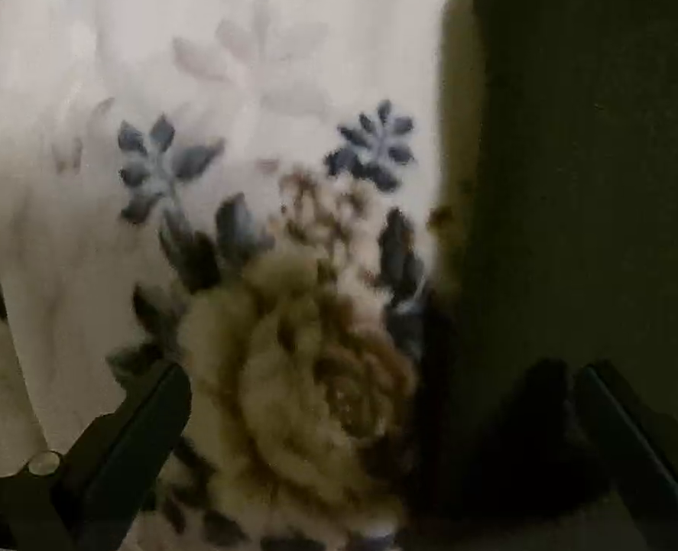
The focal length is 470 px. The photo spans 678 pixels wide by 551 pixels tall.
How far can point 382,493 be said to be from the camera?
0.144m

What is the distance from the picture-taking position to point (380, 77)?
0.159m

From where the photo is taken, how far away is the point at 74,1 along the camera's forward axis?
185 millimetres

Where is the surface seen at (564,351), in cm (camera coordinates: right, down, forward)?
(6.2, 2.2, 11.8)

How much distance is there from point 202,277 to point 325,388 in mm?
56

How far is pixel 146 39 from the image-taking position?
17.5 cm

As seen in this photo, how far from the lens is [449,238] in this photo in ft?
0.490

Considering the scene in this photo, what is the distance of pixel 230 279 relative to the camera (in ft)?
0.518

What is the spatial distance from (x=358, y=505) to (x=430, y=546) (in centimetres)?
2.8

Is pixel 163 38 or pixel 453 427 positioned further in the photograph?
pixel 163 38

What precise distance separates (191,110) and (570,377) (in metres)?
0.161

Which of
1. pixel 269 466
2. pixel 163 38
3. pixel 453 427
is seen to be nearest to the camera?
pixel 453 427

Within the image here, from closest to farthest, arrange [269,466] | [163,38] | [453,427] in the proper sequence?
[453,427] < [269,466] < [163,38]

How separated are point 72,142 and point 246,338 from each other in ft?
0.382

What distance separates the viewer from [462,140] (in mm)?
152

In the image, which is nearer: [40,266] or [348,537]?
[348,537]

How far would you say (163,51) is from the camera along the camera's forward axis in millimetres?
173

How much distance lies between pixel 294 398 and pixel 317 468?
0.025m

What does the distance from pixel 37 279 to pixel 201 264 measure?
81 millimetres

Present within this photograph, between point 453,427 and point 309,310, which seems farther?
point 309,310

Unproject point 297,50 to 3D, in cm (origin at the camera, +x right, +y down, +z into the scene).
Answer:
(-1.7, -8.6, 16.5)

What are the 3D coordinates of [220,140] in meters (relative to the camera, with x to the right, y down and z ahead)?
(-0.045, -0.049, 0.164)

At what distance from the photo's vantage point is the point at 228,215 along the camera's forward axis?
16.0 cm
